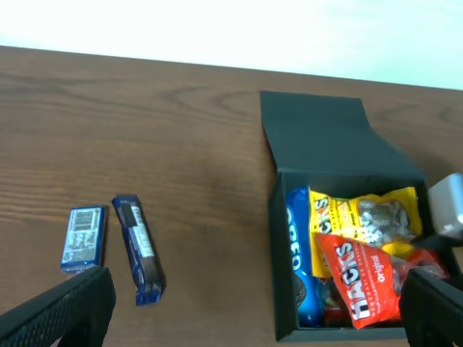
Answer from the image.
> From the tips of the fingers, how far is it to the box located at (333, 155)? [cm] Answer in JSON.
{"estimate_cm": 36.8}
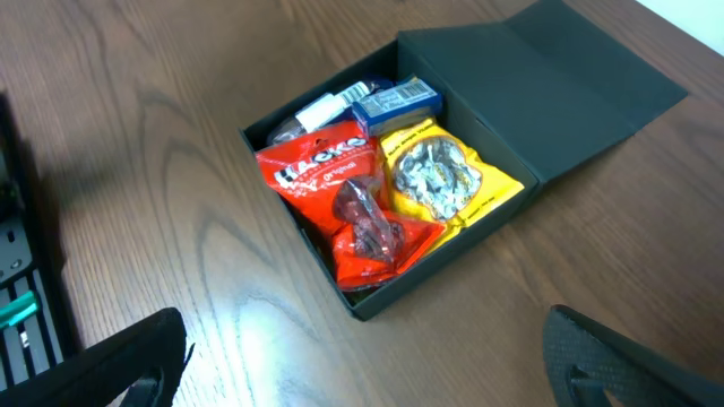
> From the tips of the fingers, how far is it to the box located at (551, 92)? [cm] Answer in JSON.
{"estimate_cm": 37.9}
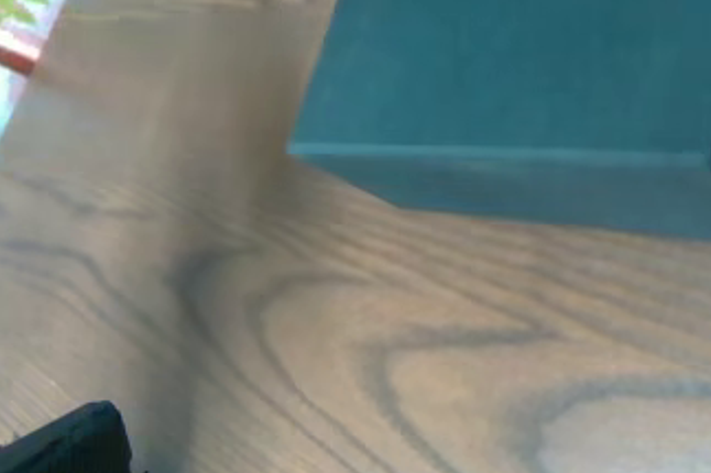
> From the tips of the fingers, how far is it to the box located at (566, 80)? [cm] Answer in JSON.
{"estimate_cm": 16.5}
